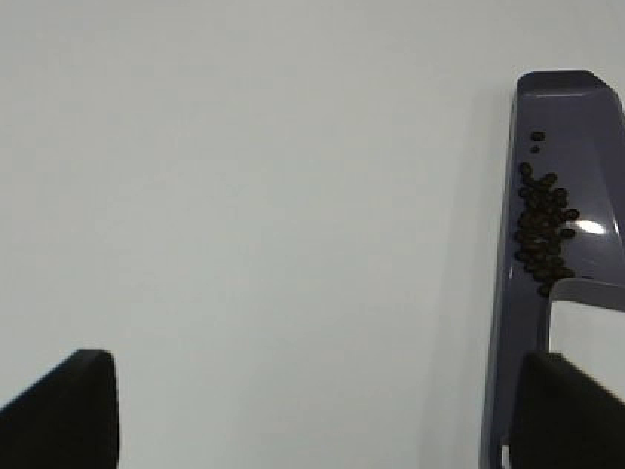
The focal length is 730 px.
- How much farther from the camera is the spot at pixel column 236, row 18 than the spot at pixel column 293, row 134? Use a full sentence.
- From the camera, the spot at pixel column 236, row 18 is more distant than the spot at pixel column 293, row 134 by 3.2in.
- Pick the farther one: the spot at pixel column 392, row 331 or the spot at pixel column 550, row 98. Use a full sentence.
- From the camera's viewpoint, the farther of the spot at pixel column 392, row 331 and the spot at pixel column 550, row 98 is the spot at pixel column 550, row 98.
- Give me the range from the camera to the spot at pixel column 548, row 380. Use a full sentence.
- The distance from the camera to the spot at pixel column 548, row 380 is 4.2in.
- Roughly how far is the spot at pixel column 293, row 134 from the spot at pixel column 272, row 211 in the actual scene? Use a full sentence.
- The distance of the spot at pixel column 293, row 134 from the spot at pixel column 272, row 211 is about 2.9in.
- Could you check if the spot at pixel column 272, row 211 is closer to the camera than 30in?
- yep
